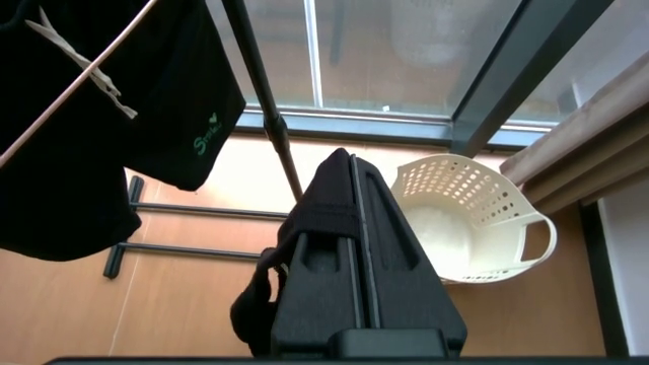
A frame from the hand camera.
The direct distance between the surface at <223, 351> and the surface at <483, 25> works out to 51 inches.
The surface at <359, 125> and the surface at <16, 277> are 57 inches apart.
The vector from the surface at <595, 346> to the surface at <253, 169> has a length of 53 inches.
Of the surface at <483, 25> and the surface at <359, 125>, the more distant from the viewpoint is the surface at <359, 125>.
The distance from the camera to the surface at <223, 351> is 43 inches.
By my estimate, the surface at <595, 346> is 42 inches from the camera.
The scene depth at the surface at <16, 277> is 49 inches.
The camera is separated from the surface at <253, 169> by 54 inches.
